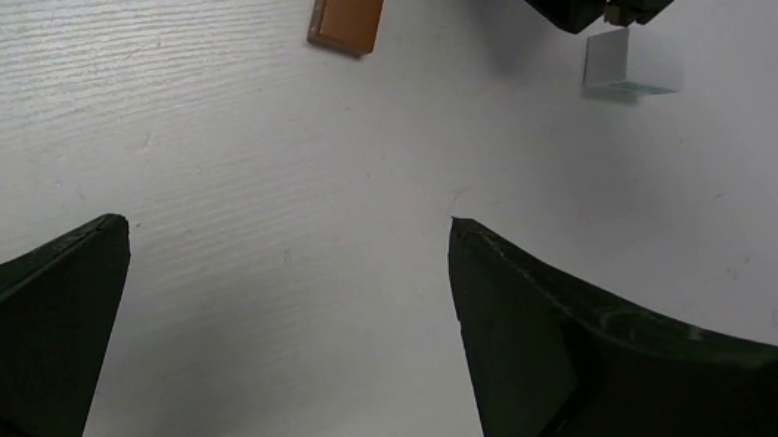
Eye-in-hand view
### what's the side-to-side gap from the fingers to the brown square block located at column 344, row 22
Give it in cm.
2.2 cm to the right

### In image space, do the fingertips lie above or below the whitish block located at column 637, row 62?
below

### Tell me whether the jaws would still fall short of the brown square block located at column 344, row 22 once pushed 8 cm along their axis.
yes

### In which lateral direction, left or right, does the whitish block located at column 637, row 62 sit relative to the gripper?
right

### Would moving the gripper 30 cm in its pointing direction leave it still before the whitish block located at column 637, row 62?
no

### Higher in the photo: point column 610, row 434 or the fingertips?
the fingertips

